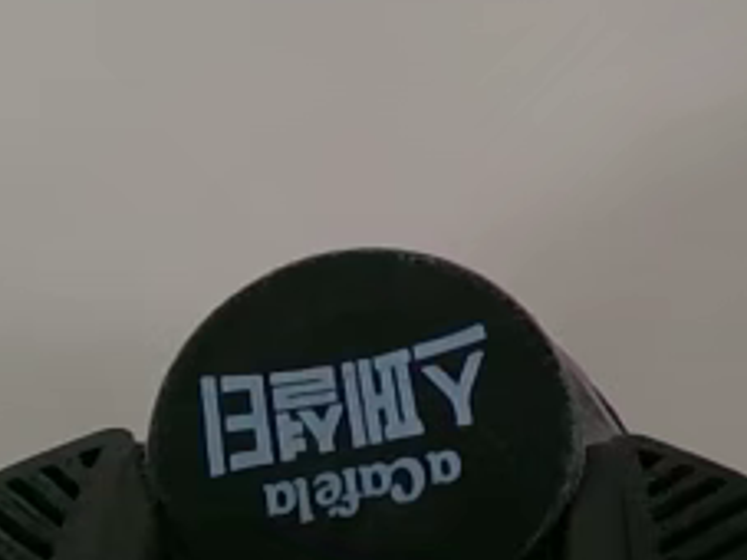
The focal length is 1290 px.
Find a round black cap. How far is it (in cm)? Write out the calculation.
Position in the image: (363, 446)
Opposite edges: (149, 469), (580, 469)
Size in pixels = 580 − 149 = 431 px
True size ≈ 3.9 cm
Depth = focal length × true size ÷ size in pixels = 1290 × 3.9 ÷ 431 = 11.7 cm
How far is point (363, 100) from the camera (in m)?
0.338
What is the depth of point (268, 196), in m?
0.327
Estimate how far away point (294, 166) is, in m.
0.330
